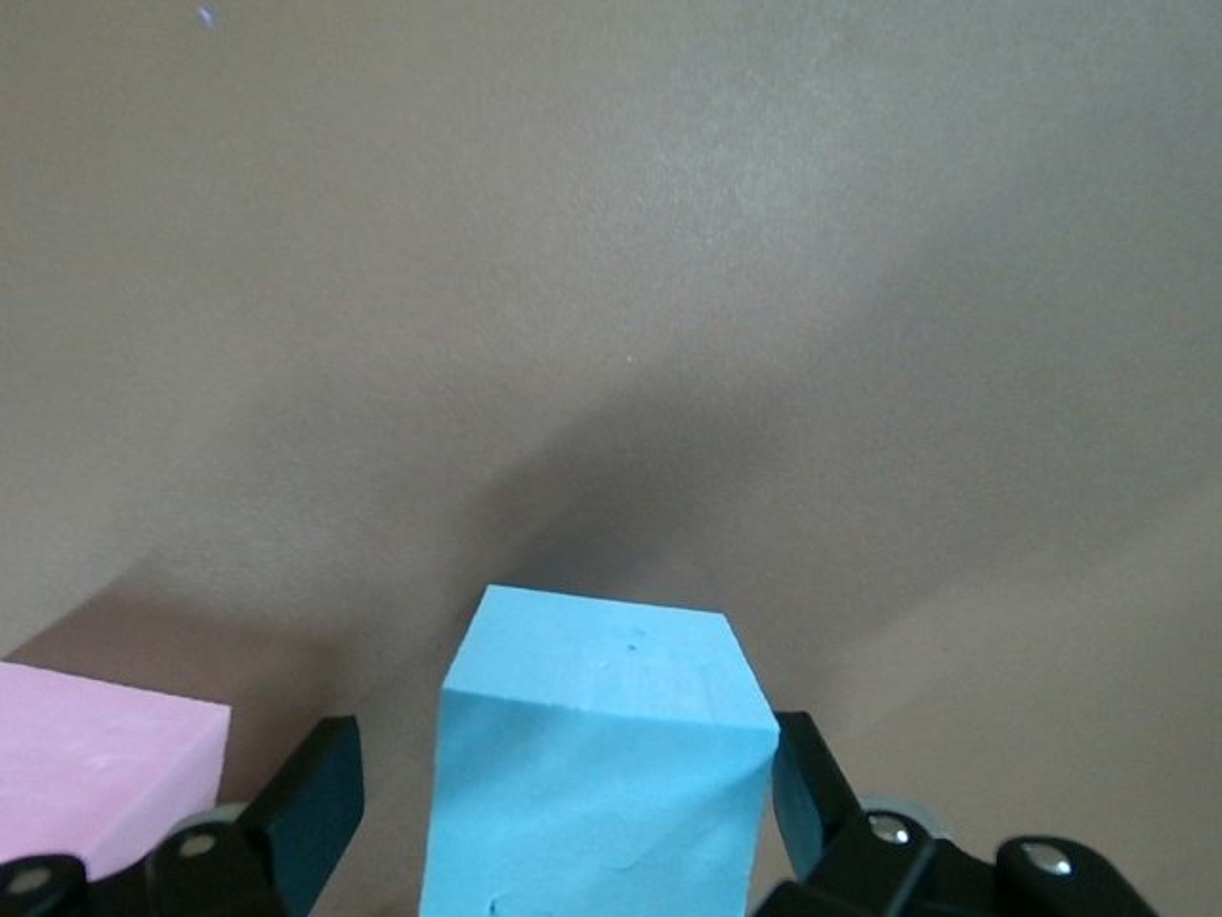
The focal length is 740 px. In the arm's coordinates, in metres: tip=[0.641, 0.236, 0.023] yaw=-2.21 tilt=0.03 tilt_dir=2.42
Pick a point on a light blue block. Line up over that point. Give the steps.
Light blue block: pixel (608, 730)
Going straight down, the gripper lands at: (566, 730)
Offset right in the picture ≈ 0.009 m
Offset up in the picture ≈ 0.016 m
Picture right, in the arm's axes = (cos(yaw), sin(yaw)) = (cos(-2.21), sin(-2.21)) = (-0.597, -0.803)
Picture up, in the arm's axes = (-sin(yaw), cos(yaw)) = (0.803, -0.597)
Move = offset right * picture right + offset up * picture up = 0.009 * (-0.597, -0.803) + 0.016 * (0.803, -0.597) = (0.007, -0.017) m
New position = tip + move = (0.641, 0.236) + (0.007, -0.017) = (0.648, 0.219) m
Distance to move = sqrt(0.007^2 + (-0.017)^2) = 0.018 m
Lined up already (within 0.02 m)? 0.018 < 0.02, so yes
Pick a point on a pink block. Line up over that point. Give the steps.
Pink block: pixel (107, 765)
Going straight down, the gripper lands at: (566, 730)
Offset right in the picture ≈ -0.099 m
Offset up in the picture ≈ -0.004 m
Picture right, in the arm's axes = (cos(yaw), sin(yaw)) = (cos(-2.21), sin(-2.21)) = (-0.597, -0.803)
Picture up, in the arm's axes = (-sin(yaw), cos(yaw)) = (0.803, -0.597)
Move = offset right * picture right + offset up * picture up = -0.099 * (-0.597, -0.803) + (-0.004) * (0.803, -0.597) = (0.056, 0.082) m
New position = tip + move = (0.641, 0.236) + (0.056, 0.082) = (0.697, 0.318) m
Distance to move = sqrt(0.056^2 + 0.082^2) = 0.099 m
Lined up already (within 0.02 m)? 0.099 >= 0.02, so no
